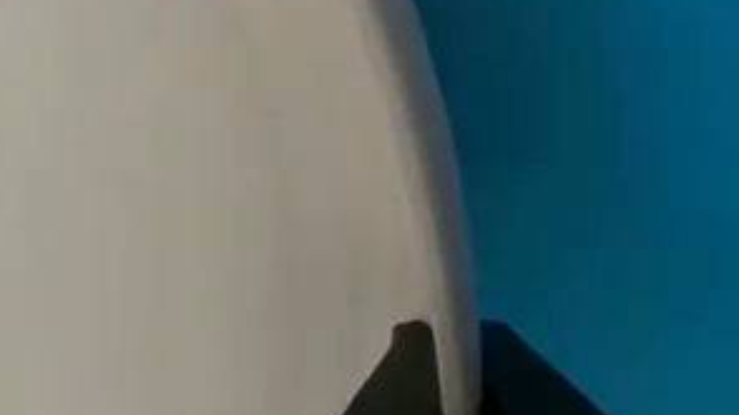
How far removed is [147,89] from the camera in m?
0.138

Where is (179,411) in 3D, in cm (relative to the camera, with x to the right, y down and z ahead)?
(-3.7, 3.9, 15.5)

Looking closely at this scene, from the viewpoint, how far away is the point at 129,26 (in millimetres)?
135

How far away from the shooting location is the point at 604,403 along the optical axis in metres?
0.139

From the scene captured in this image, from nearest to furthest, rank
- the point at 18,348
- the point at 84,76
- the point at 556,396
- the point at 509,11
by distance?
the point at 556,396, the point at 509,11, the point at 84,76, the point at 18,348

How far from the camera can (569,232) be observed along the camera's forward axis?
129mm

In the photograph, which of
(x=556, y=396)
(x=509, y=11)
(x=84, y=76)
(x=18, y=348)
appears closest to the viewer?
(x=556, y=396)

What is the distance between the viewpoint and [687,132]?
4.52 inches

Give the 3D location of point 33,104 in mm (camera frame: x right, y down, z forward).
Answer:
(-63, -19, 152)

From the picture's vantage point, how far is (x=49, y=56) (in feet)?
0.480

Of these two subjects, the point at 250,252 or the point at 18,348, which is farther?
the point at 18,348

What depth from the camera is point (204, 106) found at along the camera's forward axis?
13.3cm

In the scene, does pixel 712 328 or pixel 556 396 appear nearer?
pixel 556 396

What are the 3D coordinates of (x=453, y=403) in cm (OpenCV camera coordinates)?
(0.9, 2.0, 8.3)

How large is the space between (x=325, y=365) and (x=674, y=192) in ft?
0.199

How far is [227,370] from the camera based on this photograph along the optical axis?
0.147 meters

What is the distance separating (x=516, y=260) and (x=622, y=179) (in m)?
0.023

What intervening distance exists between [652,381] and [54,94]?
11.6 cm

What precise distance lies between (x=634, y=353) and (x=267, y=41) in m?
0.076

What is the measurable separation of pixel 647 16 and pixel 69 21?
3.73 inches

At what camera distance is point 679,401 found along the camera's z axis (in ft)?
0.434

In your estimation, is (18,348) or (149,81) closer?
(149,81)

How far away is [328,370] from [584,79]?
0.200ft
